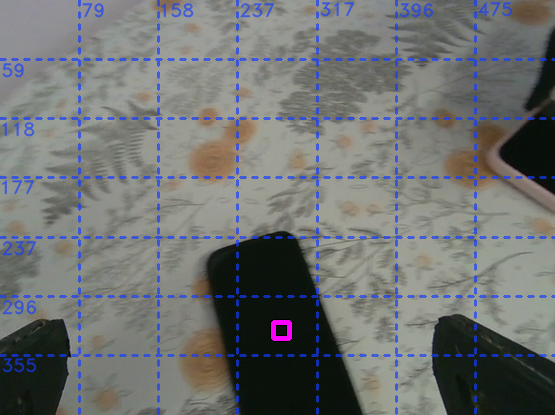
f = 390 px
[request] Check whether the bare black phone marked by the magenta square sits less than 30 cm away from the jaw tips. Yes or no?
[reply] Yes
